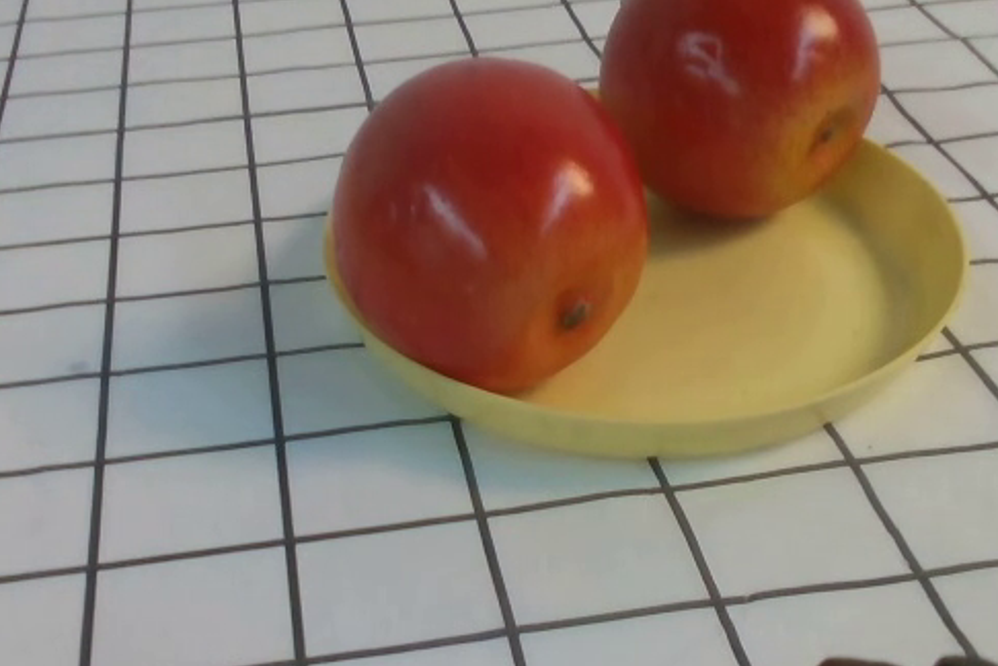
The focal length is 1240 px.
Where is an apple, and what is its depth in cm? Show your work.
Location: (489, 204)
Edges: (358, 131), (621, 307)
Size in the image = √((621 − 358)² + (307 − 131)²) = 316 px
True size ≈ 7.6 cm
Depth = focal length × true size / size in the image = 1240 × 7.6 / 316 = 29.8 cm
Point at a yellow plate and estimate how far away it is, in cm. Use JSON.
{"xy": [758, 329], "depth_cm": 34.5}
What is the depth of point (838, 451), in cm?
30.8
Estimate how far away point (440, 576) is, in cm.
28.4
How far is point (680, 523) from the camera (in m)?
0.29
